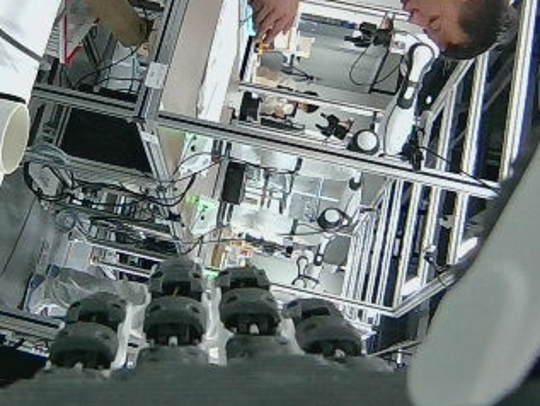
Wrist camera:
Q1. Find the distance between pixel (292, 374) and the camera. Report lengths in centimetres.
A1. 12.5

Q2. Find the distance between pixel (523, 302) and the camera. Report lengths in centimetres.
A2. 9.8

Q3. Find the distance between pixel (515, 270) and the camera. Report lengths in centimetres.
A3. 10.0

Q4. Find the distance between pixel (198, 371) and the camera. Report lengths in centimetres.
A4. 12.5

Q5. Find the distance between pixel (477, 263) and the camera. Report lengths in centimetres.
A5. 10.6

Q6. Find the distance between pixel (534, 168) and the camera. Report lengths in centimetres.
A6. 10.5

